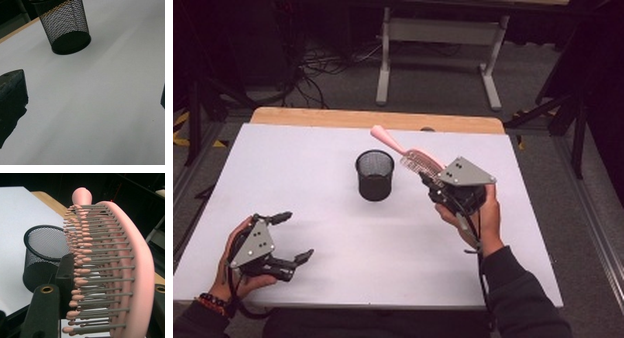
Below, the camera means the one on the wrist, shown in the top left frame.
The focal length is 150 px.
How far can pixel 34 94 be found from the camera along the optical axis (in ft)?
0.717

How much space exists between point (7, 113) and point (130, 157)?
0.108 meters

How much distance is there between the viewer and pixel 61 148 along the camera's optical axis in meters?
0.149

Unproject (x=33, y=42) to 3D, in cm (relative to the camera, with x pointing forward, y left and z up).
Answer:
(35.9, 11.8, 9.7)

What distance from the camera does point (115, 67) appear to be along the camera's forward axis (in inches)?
8.73

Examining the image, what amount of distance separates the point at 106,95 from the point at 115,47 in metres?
0.110

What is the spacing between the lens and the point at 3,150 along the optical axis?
162 mm

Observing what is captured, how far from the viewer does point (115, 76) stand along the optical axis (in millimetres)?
207

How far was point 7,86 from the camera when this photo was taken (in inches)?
2.97

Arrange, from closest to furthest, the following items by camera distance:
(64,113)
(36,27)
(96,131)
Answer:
1. (96,131)
2. (64,113)
3. (36,27)

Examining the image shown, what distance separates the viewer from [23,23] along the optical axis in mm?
1774

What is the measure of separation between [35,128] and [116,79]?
0.395ft

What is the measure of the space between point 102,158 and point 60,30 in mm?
211

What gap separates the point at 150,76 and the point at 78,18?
0.151m

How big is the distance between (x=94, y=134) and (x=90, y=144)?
0.011m

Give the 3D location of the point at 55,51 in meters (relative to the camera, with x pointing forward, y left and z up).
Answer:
(0.290, 0.053, 0.060)

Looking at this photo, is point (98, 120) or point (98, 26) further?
point (98, 26)

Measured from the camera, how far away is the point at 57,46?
285 mm

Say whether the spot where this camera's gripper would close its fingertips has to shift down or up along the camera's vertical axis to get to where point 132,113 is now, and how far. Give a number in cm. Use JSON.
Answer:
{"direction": "down", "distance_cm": 2.7}

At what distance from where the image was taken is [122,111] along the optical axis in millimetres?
164

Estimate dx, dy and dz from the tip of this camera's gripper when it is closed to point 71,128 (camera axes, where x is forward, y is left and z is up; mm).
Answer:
(51, 23, -44)

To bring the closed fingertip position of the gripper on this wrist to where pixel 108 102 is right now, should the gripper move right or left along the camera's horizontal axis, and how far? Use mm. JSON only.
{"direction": "right", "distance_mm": 20}

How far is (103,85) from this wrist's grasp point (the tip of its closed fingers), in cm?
9.0

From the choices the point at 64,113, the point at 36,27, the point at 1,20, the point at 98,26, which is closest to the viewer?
the point at 64,113

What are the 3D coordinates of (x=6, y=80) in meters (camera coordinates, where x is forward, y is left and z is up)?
(0.078, 0.040, 0.001)
